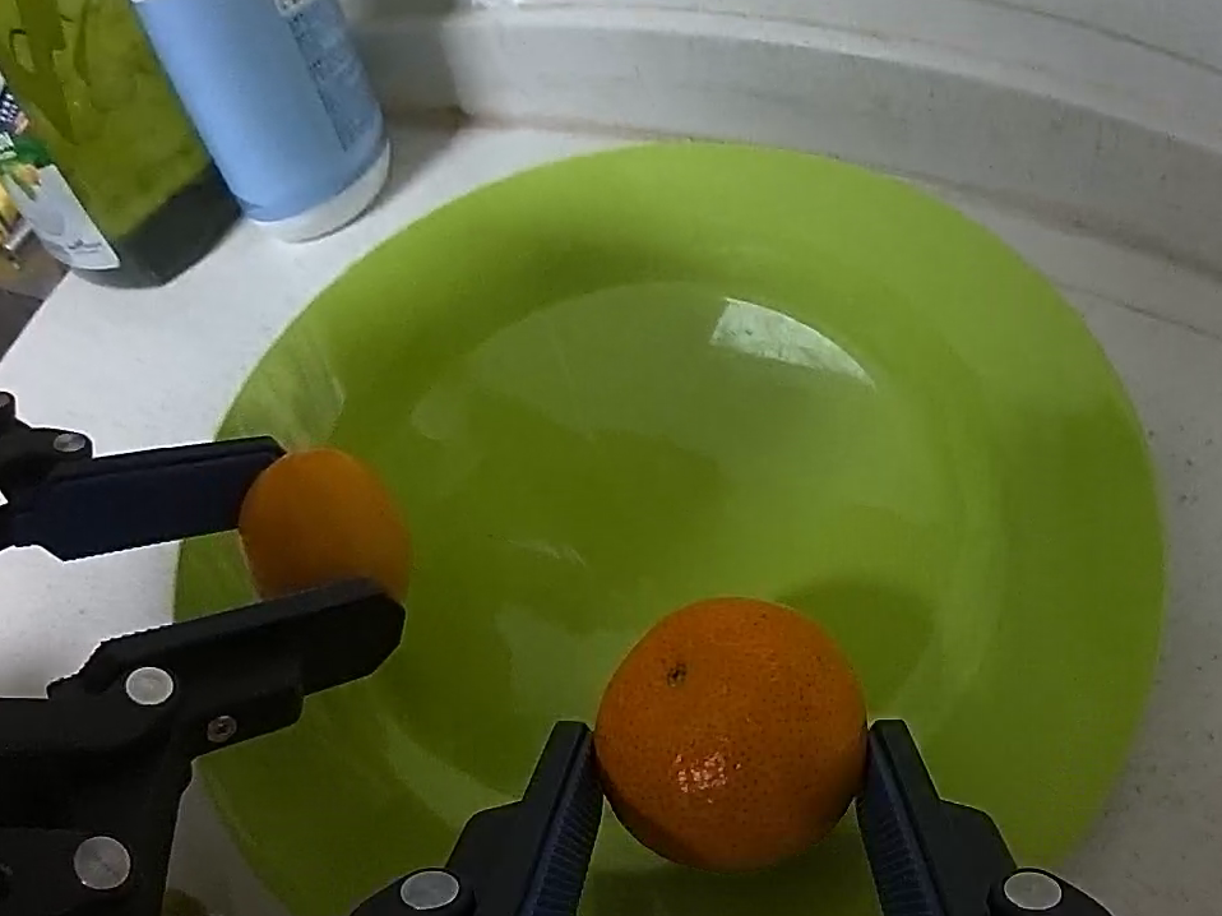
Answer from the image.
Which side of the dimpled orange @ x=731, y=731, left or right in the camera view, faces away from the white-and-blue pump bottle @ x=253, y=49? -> right
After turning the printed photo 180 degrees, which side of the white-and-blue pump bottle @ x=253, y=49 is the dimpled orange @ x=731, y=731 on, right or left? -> left
